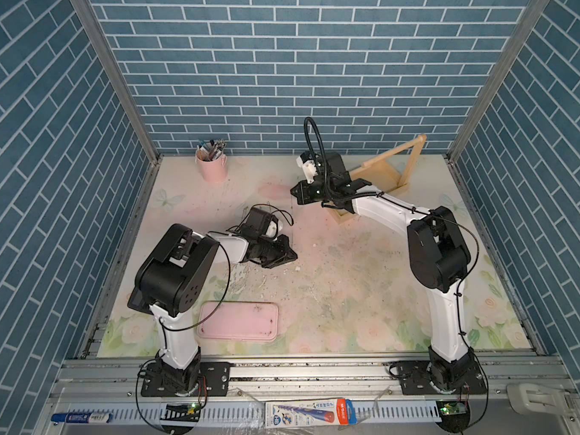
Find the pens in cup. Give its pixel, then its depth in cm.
(213, 149), 102.3 cm
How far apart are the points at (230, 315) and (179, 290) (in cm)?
37.6
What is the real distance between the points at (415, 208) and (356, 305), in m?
0.40
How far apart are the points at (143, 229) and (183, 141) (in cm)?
36.9
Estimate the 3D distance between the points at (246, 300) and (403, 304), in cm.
43.6
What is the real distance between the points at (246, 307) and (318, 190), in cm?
36.5
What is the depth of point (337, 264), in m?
0.95
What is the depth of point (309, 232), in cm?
101.8
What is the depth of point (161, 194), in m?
1.12
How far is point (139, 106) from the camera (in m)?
1.10
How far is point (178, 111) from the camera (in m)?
1.12
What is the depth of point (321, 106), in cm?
109.7
